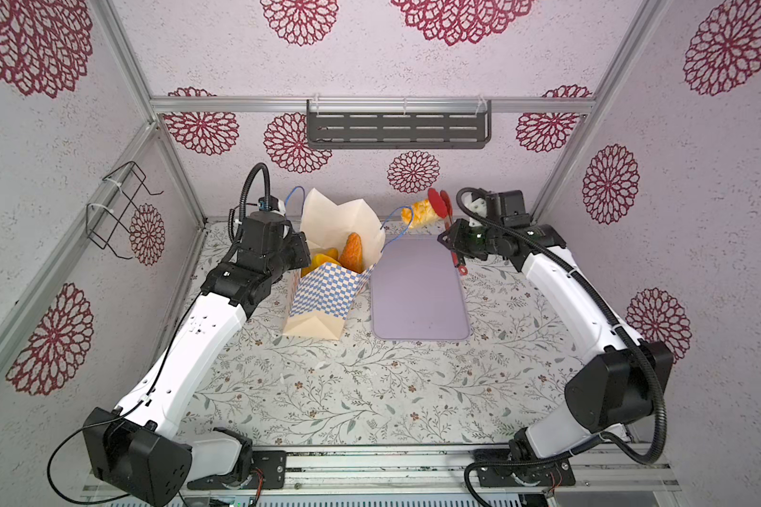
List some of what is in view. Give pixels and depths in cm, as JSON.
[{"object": "long orange bread loaf", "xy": [351, 258], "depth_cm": 93.4}, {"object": "blue checkered paper bag", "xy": [323, 298], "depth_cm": 84.5}]
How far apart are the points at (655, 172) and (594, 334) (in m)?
0.557
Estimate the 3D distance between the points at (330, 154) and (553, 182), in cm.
72.3
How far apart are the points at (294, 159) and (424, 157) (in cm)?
40.7
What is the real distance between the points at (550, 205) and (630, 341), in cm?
87.9
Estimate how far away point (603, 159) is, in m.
0.962
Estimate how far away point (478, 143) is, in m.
0.957
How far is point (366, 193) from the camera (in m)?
1.224
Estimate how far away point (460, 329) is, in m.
0.967
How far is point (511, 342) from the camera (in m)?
0.949
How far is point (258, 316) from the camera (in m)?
0.996
